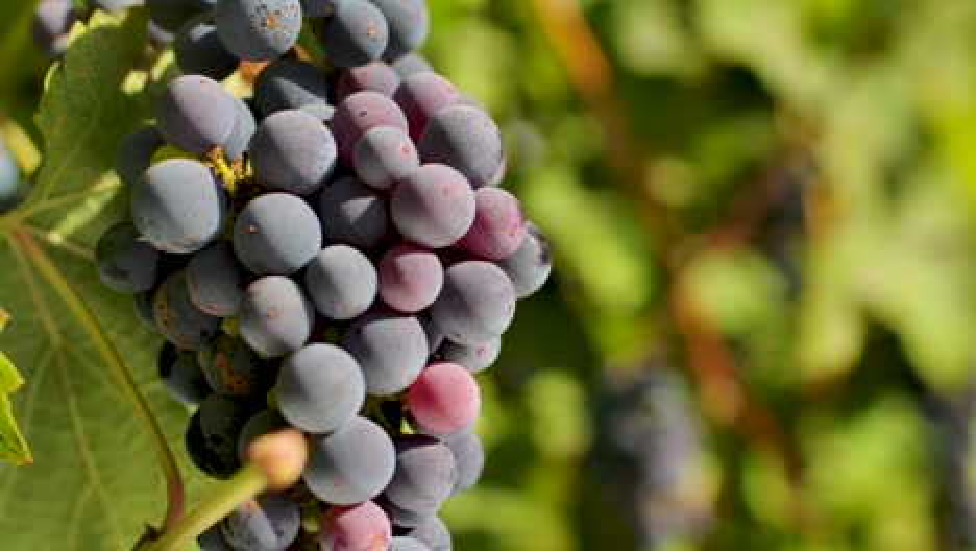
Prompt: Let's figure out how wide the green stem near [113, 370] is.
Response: 0.003m wide.

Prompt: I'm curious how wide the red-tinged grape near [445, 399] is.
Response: 0.011m, roughly.

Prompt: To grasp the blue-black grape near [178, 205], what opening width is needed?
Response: Looks like 0.014m.

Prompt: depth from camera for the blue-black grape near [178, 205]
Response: 0.327m or so.

